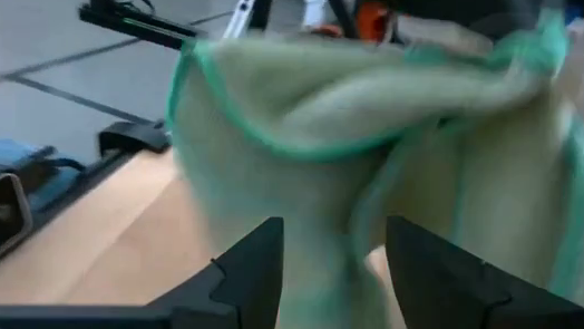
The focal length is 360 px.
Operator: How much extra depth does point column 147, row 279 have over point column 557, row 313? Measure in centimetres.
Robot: 17.8 centimetres.
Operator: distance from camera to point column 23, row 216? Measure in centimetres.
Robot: 21.3 centimetres.
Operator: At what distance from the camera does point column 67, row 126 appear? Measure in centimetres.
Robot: 173.5 centimetres.
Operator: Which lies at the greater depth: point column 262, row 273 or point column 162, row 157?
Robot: Point column 162, row 157.
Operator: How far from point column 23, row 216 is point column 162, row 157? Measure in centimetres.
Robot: 12.8 centimetres.
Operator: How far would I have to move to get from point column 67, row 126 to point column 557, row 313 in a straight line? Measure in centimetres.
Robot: 203.1 centimetres.
